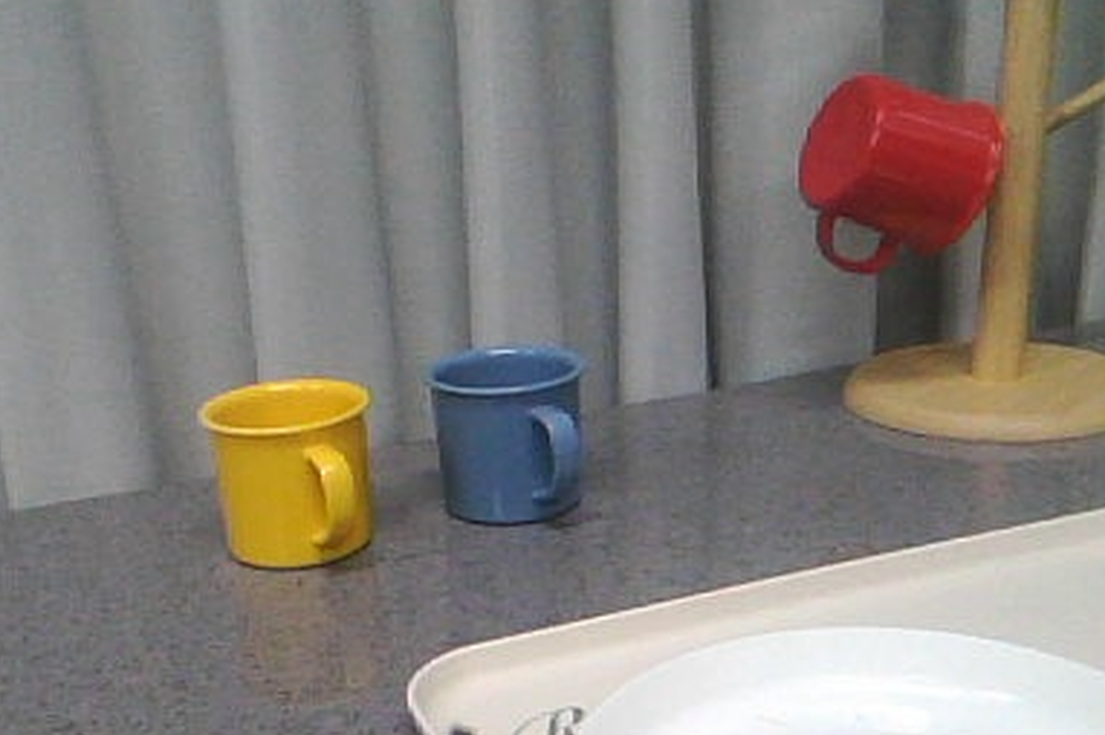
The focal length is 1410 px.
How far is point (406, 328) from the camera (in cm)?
78.9
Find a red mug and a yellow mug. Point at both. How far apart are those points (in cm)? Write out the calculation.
Red mug: at (898, 157), depth: about 67.2 cm
Yellow mug: at (287, 438), depth: about 60.5 cm
Offset across the image: about 31.3 cm
Depth offset = 67.2 - 60.5 = 6.7 cm
Distance = sqrt(offset across the image^2 + depth offset^2) = sqrt(31.3^2 + 6.7^2) = 32.0 cm
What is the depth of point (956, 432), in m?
0.721
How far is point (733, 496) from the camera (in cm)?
67.6
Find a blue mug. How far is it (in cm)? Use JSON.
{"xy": [507, 403], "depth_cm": 63.7}
